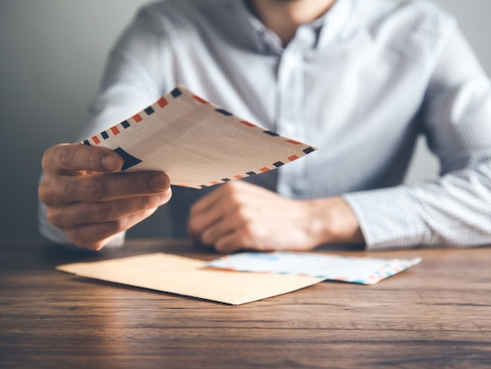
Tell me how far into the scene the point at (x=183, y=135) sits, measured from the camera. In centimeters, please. Approx. 60.7 centimeters
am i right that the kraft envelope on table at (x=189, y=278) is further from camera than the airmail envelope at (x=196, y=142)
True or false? True
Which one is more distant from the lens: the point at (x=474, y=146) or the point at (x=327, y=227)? The point at (x=474, y=146)
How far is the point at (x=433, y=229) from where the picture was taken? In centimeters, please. Approx. 91.9 centimeters
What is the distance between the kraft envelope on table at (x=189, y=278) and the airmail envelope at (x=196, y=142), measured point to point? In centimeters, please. Approx. 14.7 centimeters
